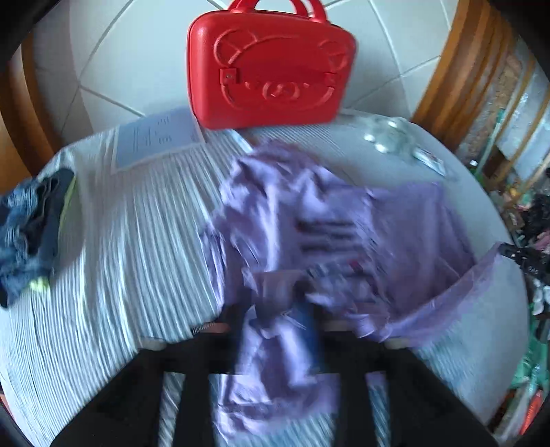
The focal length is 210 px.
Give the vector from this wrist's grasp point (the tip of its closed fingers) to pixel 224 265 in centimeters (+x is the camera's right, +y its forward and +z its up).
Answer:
(-5.3, 10.1, 0.1)

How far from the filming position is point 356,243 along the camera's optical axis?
0.874 feet

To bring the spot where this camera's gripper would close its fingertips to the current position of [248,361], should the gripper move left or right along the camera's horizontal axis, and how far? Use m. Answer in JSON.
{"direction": "left", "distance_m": 0.023}

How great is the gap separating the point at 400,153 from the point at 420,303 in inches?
13.37

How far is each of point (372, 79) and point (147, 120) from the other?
2.620 ft

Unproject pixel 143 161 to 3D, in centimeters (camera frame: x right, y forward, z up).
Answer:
(-22.6, 30.7, 12.9)

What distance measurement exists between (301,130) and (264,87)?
0.135 metres

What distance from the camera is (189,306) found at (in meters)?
0.209

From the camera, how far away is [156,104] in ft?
1.668

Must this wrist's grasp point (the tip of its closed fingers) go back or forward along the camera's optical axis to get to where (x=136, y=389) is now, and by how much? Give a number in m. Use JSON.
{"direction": "back", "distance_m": 0.087}

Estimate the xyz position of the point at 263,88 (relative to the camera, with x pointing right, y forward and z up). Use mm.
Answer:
(-16, 290, 240)

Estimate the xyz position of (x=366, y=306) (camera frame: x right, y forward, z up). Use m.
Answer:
(0.110, 0.225, -0.083)

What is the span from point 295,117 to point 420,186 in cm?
30.2

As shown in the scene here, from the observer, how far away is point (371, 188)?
31.6 centimetres

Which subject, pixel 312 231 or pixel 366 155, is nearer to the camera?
pixel 312 231

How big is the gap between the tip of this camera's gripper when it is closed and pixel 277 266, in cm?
9.6

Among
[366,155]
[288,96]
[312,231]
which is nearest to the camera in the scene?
[312,231]

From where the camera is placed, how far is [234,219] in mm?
258

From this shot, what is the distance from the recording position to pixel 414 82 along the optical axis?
607 millimetres

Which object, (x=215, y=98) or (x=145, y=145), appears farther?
(x=145, y=145)

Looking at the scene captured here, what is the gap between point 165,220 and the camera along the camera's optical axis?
0.258 m

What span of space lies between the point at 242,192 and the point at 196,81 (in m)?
0.199

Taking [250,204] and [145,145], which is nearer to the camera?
[250,204]

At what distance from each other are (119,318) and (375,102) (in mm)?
1049

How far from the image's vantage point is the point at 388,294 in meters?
0.232

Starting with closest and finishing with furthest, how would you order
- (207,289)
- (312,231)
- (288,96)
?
1. (207,289)
2. (312,231)
3. (288,96)

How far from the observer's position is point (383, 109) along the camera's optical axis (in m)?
0.740
